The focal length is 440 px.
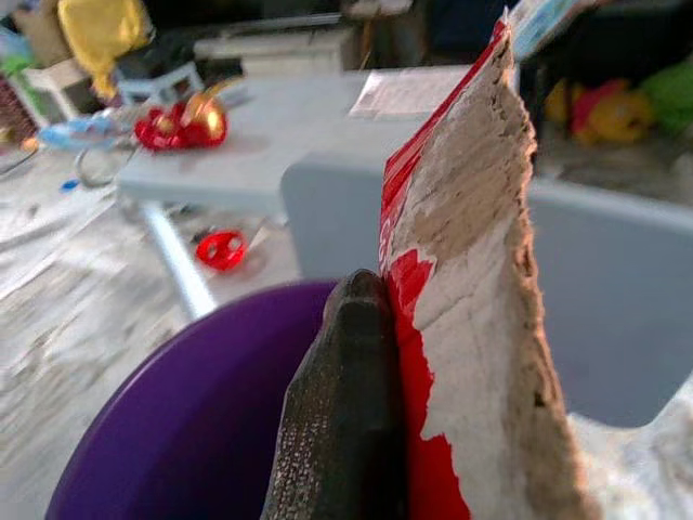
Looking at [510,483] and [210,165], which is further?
[210,165]

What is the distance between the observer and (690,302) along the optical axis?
28.9 cm

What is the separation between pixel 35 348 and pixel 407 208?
1.47 meters

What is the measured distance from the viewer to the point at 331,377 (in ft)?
0.21

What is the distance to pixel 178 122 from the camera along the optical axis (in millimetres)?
862

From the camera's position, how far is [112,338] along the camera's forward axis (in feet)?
3.97

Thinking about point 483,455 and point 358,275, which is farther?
point 358,275

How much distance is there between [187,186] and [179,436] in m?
0.56

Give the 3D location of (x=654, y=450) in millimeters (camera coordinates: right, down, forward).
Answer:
(552, 349, 783)

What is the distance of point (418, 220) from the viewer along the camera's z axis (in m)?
0.08

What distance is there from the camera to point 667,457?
30.39 inches

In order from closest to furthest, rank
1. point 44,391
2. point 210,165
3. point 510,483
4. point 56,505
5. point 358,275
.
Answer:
point 510,483 < point 358,275 < point 56,505 < point 210,165 < point 44,391

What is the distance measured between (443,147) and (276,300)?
0.898 feet

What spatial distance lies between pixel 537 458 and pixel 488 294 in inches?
0.90

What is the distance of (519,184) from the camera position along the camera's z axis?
0.212ft

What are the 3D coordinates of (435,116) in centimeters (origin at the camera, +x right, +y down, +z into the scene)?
(2.2, -3.4, 10.8)

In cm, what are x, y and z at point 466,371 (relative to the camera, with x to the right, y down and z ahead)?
(1.8, 1.7, 6.5)

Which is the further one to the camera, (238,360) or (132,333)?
(132,333)

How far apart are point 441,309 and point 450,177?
0.03 meters

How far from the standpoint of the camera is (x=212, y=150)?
891mm

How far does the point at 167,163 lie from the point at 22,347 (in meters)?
0.80

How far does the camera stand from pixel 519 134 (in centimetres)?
6.9

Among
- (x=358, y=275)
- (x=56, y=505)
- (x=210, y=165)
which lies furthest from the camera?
(x=210, y=165)
